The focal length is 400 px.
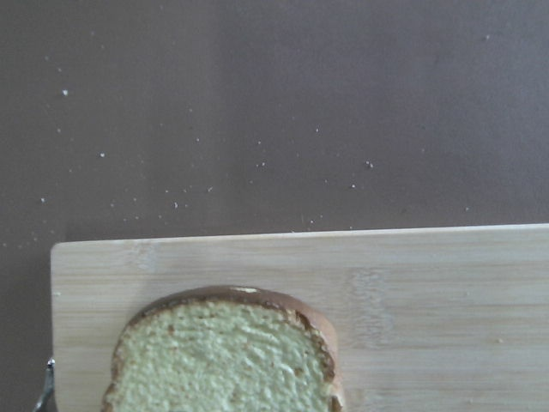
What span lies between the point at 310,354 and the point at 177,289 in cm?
7.4

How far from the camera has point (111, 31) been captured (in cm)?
22.4

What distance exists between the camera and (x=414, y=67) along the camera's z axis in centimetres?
20.5

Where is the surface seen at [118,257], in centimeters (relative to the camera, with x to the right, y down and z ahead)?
(-8.1, 2.7, 20.4)

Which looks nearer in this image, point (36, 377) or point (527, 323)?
point (527, 323)

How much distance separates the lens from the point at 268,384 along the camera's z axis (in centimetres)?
17.3

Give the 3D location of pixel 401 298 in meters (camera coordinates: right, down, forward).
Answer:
(0.060, 0.045, 0.189)

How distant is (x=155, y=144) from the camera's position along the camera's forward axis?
0.22 meters

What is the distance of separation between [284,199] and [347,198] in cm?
3.3

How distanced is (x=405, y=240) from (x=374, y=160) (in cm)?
4.5

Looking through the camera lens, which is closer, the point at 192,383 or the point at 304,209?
the point at 192,383

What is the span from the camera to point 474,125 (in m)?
0.20

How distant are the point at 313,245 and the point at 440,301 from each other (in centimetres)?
6.5

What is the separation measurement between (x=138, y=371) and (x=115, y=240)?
0.218ft

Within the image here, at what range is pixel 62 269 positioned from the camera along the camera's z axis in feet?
0.68

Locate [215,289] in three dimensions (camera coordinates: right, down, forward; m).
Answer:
(-0.028, 0.040, 0.187)

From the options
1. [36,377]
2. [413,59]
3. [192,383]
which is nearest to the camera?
[192,383]

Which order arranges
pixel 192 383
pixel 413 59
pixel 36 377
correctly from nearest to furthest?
pixel 192 383, pixel 413 59, pixel 36 377

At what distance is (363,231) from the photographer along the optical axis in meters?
0.19

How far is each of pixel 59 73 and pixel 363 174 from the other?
0.18m

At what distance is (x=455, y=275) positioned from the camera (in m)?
0.19

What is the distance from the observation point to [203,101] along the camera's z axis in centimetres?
21.7

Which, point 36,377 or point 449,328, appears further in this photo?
point 36,377
